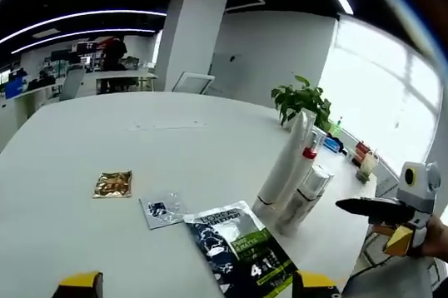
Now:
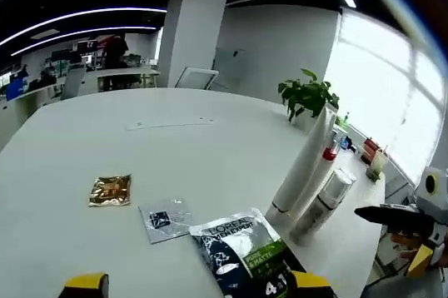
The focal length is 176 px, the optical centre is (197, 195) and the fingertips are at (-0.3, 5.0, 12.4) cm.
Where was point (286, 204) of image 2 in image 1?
[269, 197]
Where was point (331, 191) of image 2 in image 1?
[310, 185]
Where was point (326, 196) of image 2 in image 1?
[305, 189]
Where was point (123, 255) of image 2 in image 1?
[124, 240]
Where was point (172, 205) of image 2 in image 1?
[169, 197]
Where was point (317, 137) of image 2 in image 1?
[296, 138]
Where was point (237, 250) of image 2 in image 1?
[226, 236]
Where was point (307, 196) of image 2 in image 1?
[290, 191]
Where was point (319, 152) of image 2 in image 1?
[298, 151]
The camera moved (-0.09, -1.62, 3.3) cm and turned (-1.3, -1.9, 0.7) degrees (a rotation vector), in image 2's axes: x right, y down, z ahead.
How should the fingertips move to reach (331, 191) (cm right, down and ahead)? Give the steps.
Match in image 1: (310, 185)
Lens distortion: too large to triangulate
Depth ≈ 16.6 cm
Right of the camera ≈ 16.2 cm
Down from the camera ≈ -0.5 cm
Offset = (right, down, depth) - fingertips = (16.2, -0.5, 16.6) - (-0.3, 5.0, 12.4) = (16.5, -5.5, 4.2) cm
Between the fingers? no
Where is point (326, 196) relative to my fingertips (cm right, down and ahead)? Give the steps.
Match in image 1: (305, 189)
Lens distortion: too large to triangulate
Depth ≈ 17.4 cm
Right of the camera ≈ 15.8 cm
Down from the camera ≈ 0.0 cm
Offset = (right, down, depth) - fingertips = (15.8, 0.0, 17.4) - (-0.3, 5.0, 12.4) = (16.1, -5.0, 5.0) cm
Between the fingers? no
